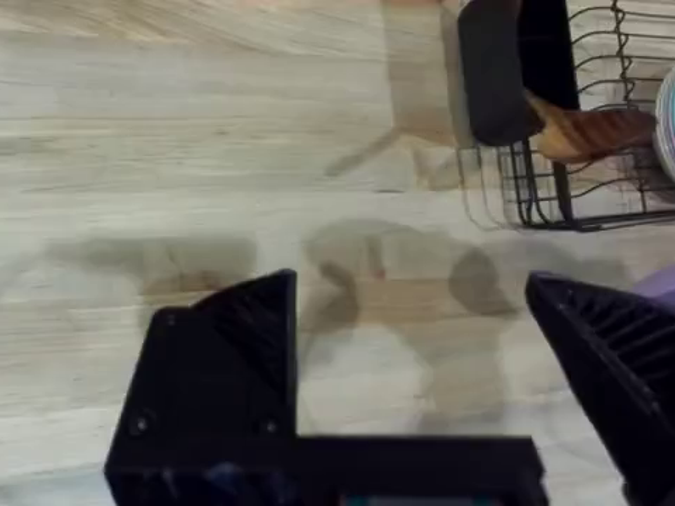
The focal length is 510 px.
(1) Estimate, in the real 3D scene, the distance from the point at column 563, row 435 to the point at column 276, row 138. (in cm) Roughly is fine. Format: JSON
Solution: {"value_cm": 45}
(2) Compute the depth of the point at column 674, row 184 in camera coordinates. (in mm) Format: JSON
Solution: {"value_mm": 674}
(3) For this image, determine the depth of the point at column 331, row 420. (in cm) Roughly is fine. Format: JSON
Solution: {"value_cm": 49}
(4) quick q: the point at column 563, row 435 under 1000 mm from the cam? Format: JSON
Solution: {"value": true}
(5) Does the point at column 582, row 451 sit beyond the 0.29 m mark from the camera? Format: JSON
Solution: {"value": true}
